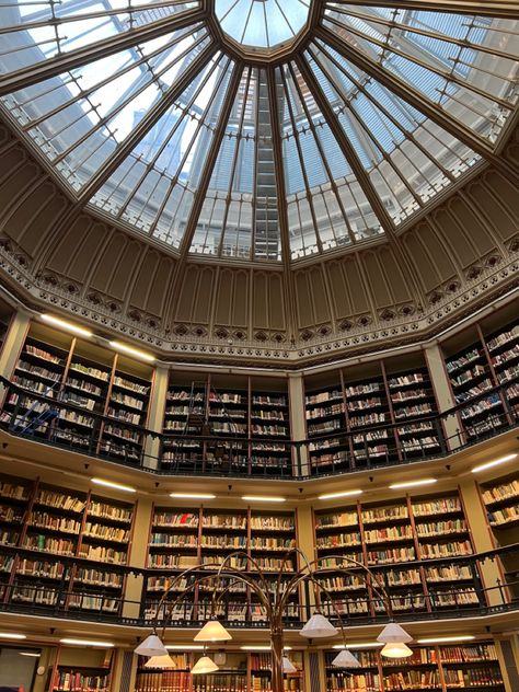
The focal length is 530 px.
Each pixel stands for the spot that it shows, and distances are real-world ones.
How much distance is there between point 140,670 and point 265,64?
9.10 metres

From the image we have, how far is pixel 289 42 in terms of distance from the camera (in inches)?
332

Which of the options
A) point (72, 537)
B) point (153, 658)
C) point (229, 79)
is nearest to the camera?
point (153, 658)

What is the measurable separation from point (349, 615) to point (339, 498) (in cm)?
162

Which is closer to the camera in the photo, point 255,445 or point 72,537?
point 72,537

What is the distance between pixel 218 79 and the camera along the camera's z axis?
8750 millimetres

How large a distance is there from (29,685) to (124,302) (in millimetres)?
5813

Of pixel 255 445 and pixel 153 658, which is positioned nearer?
pixel 153 658

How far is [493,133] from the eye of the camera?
782 centimetres

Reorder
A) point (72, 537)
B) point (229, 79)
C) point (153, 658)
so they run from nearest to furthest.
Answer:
point (153, 658) → point (72, 537) → point (229, 79)

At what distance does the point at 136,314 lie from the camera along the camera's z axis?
9602mm

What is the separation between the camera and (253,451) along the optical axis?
348 inches

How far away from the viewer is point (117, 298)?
943 cm

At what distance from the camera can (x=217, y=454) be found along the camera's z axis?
8203 millimetres

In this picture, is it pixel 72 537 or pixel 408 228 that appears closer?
pixel 72 537

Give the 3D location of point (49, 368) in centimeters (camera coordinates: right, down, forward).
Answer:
(-331, 35, 828)

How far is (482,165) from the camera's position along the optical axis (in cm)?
818

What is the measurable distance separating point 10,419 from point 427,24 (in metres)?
8.08

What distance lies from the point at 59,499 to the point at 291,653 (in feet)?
12.5

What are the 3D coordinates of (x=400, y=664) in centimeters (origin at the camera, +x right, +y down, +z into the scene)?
(182, 411, 679)

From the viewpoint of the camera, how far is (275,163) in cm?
941

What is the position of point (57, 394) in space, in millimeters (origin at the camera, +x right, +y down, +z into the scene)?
(-3076, 742, 8000)

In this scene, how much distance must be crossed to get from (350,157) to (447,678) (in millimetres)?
7803
